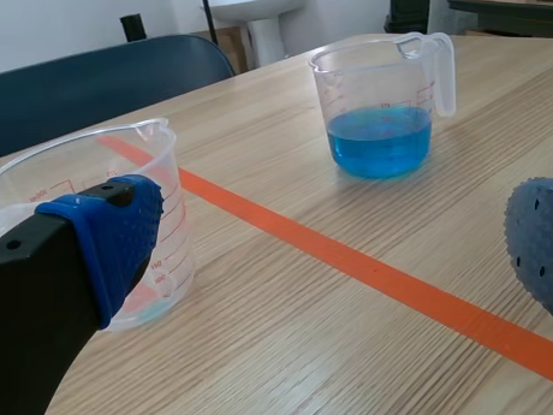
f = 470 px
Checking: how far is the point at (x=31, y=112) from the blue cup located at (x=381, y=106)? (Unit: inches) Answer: 20.7 in
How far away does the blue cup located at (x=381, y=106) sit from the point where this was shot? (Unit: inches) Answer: 12.2 in
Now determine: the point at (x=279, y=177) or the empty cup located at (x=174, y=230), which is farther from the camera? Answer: the point at (x=279, y=177)
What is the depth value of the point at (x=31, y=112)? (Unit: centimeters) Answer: 64.4 cm
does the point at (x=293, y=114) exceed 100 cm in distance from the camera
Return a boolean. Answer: false
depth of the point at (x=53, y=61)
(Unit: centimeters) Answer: 67.2 cm
